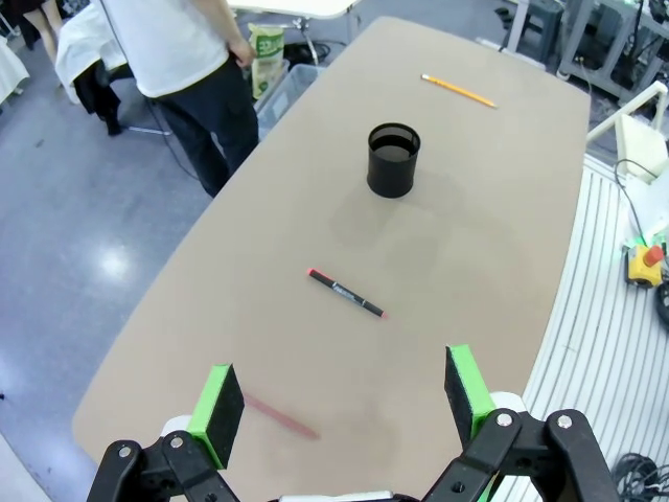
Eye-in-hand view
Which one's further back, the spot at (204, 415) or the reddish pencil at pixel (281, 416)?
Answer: reddish pencil at pixel (281, 416)
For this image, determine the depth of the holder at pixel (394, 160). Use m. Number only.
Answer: 0.560
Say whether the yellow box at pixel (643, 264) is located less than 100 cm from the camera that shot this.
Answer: Yes.
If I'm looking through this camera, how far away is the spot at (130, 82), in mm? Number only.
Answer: 2286
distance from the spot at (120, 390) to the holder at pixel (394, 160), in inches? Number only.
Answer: 22.4
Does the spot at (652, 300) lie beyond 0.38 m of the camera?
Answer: Yes.
